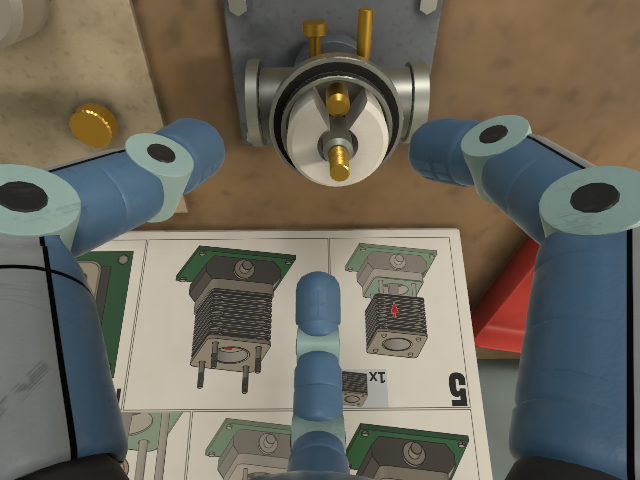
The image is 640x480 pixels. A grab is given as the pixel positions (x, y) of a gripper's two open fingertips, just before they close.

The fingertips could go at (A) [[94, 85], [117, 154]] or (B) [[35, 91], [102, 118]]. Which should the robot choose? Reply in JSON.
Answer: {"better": "A", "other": "finger_hits_object"}

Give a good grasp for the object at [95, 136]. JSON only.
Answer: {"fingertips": [[65, 92], [129, 149]]}

